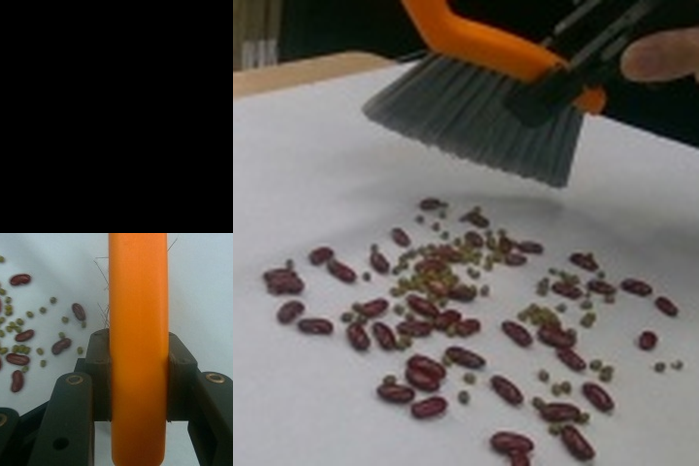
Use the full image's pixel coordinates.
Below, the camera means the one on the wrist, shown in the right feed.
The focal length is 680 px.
From the look of it, the spot at (672,382) is 31.8cm from the camera.
Comparing the beans at (466,358) with the brush at (475,86), the nearer to the camera is the beans.
From the brush at (475,86) to the spot at (253,442) it is 25.0cm.
Measured point to point, the beans at (466,358) and the spot at (672,382) are 9.5cm apart.
Looking at the spot at (331,392) and the spot at (334,141), the one further back is the spot at (334,141).
The depth of the spot at (253,442) is 22.7cm.
Looking through the camera, the spot at (565,405) is about 28.2cm away.
Comparing how far the spot at (691,448) and the spot at (468,289) are from the camera, the nearer is the spot at (691,448).
